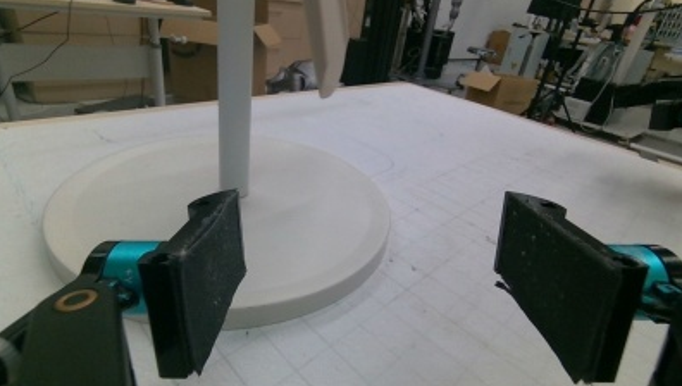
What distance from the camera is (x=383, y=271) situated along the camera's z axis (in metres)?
0.22

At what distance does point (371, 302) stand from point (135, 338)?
11.0cm

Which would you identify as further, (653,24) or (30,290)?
(653,24)

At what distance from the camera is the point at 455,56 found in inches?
163.72

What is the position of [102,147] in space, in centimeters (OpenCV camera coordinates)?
(-19.9, -3.8, 30.7)

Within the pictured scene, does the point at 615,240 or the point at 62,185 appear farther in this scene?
the point at 615,240

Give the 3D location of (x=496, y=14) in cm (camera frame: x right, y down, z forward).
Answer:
(167.3, -191.6, 404.2)

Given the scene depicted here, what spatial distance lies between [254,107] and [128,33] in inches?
84.46

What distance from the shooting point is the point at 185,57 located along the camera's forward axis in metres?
2.22

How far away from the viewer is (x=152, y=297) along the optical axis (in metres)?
0.07

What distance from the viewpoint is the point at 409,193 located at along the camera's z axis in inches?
12.18

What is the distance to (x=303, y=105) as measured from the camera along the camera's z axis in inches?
19.23

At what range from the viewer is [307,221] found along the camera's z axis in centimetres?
23.4

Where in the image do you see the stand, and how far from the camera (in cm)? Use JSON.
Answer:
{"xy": [314, 214], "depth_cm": 24.2}

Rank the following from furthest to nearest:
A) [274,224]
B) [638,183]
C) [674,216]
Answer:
[638,183]
[674,216]
[274,224]

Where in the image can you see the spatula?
[326,37]

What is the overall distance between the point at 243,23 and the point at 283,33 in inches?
115.92

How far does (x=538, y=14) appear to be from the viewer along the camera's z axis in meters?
3.22

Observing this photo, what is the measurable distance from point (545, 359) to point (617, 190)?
0.931 feet
